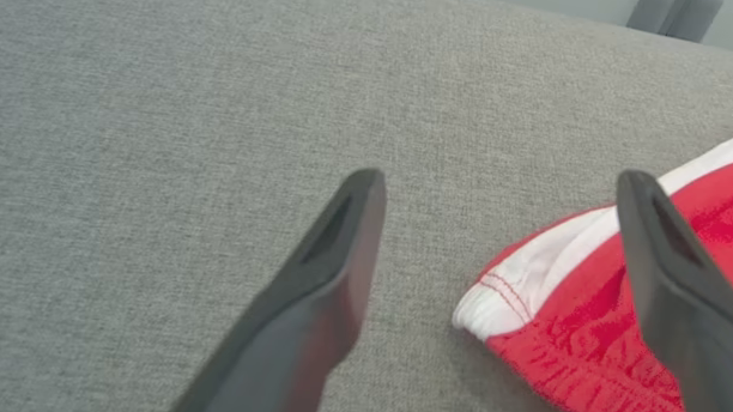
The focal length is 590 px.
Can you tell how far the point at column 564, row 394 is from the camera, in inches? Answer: About 6.2 in
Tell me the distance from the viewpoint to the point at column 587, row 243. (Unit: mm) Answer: About 182 mm
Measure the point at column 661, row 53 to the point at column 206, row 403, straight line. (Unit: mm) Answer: About 317 mm
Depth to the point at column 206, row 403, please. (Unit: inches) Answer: About 2.9 in
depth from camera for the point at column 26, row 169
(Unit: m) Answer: About 0.221 m
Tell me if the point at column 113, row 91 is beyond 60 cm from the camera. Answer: No
